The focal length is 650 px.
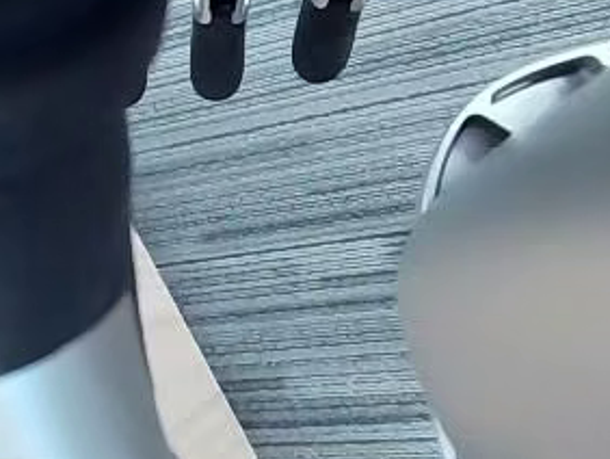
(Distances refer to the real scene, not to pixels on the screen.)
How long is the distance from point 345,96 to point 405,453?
32.0 centimetres

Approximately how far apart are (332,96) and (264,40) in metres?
0.085

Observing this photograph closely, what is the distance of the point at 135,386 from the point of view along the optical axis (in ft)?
0.244

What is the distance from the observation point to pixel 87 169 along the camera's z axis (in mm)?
58

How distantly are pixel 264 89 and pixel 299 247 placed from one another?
15.4 cm

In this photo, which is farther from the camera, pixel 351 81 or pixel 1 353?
pixel 351 81

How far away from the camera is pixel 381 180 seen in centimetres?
62.5

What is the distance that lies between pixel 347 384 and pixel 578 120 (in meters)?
0.514

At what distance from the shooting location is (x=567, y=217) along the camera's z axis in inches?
4.69

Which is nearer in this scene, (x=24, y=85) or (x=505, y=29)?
(x=24, y=85)

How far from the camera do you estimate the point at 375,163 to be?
2.053ft

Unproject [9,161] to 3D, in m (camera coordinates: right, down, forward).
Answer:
(-0.023, -0.006, 0.049)

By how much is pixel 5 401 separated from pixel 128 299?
1.8 cm

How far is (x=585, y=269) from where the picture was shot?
116mm

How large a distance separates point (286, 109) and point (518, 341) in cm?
53.0

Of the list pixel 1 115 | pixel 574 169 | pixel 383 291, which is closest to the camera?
pixel 1 115

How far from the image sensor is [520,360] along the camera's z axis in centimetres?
12.7

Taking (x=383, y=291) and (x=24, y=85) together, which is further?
(x=383, y=291)

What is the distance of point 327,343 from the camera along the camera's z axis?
24.49 inches

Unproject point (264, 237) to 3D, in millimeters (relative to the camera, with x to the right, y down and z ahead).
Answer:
(-40, 7, 633)

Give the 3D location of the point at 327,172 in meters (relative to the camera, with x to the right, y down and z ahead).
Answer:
(0.017, -0.052, 0.629)

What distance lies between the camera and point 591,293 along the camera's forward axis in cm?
11.5

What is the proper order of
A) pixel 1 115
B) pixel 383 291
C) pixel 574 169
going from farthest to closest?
1. pixel 383 291
2. pixel 574 169
3. pixel 1 115
